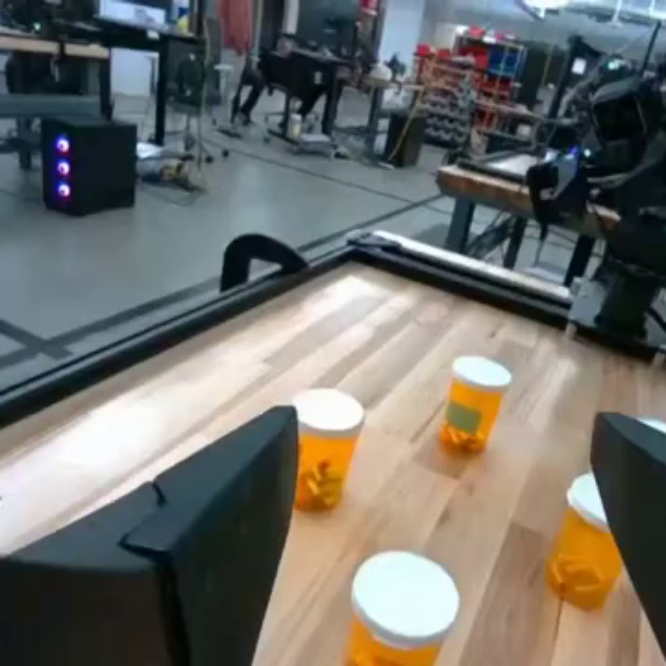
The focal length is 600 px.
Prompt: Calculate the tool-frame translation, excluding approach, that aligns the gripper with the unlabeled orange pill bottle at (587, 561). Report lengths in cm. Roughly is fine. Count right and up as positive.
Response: 9, -18

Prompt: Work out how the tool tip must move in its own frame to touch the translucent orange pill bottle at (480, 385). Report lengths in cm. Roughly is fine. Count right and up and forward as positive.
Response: 5, -13, 30

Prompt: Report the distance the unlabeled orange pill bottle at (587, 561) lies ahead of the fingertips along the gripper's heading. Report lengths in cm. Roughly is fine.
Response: 18

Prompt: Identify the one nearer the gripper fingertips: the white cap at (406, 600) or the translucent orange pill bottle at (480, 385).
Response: white cap

